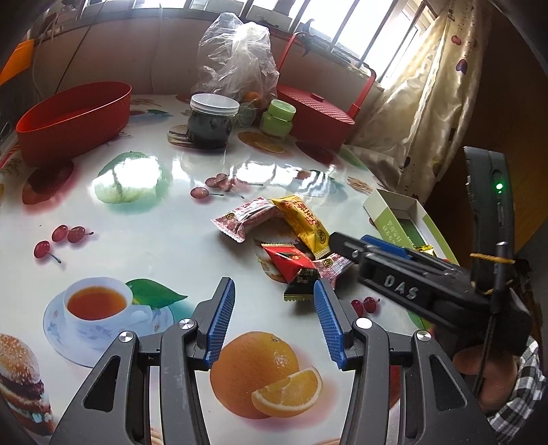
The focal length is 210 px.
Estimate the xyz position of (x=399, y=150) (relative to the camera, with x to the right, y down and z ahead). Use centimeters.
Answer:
(46.4, -28.9, 62.8)

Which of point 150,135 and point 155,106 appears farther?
point 155,106

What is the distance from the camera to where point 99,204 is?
14.9cm

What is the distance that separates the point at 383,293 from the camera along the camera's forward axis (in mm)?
101

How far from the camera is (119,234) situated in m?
0.142

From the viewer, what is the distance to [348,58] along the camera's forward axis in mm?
479

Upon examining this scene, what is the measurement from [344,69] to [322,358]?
0.736m

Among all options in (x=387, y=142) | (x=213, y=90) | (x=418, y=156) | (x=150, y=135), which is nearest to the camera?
(x=150, y=135)

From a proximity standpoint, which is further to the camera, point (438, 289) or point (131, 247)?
point (131, 247)

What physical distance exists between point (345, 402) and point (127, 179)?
0.291 metres

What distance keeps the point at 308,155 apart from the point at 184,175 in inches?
9.03

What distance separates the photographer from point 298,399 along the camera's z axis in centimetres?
11.2

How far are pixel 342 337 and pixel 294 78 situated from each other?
1.994 feet

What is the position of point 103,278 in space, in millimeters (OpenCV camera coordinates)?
(-125, 36, 115)

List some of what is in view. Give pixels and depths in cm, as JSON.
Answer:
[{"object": "red packet", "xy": [289, 262], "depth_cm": 16.3}]

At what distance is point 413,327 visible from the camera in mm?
188

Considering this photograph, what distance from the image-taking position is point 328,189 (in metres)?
0.302

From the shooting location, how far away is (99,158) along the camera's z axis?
180 mm
